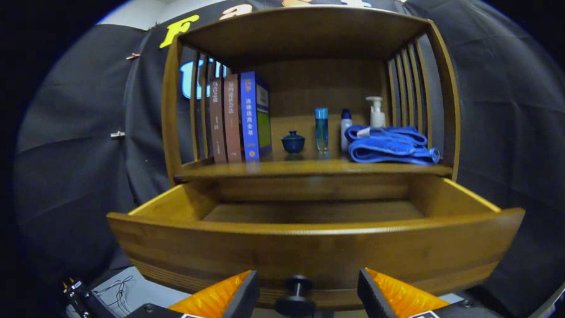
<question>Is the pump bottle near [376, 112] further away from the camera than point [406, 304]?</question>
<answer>Yes</answer>
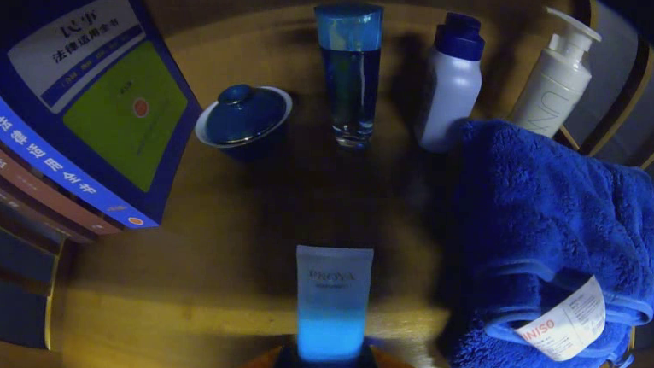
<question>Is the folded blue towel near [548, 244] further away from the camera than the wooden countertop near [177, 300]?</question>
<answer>No</answer>
